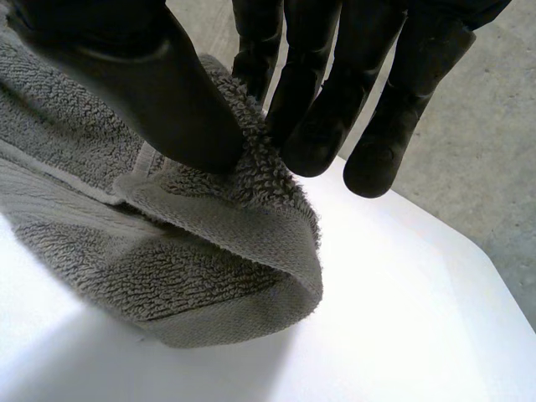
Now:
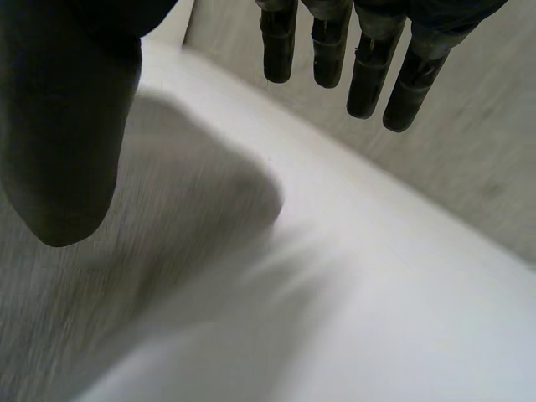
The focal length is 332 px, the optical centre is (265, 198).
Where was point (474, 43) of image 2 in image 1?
out of view
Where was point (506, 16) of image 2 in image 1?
out of view
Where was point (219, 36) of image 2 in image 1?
out of view
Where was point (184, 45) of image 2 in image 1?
out of view
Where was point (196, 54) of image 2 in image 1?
out of view
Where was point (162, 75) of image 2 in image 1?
out of view
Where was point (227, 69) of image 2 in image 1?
out of view
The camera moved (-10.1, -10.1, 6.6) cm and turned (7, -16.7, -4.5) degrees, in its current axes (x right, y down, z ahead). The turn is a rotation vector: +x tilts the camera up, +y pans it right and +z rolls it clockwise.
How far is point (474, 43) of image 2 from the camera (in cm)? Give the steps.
Match in image 1: out of view, so can't triangulate
Depth by eye ≈ 51.3 cm
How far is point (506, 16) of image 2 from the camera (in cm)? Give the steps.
Match in image 1: out of view, so can't triangulate
Depth by eye ≈ 48.5 cm
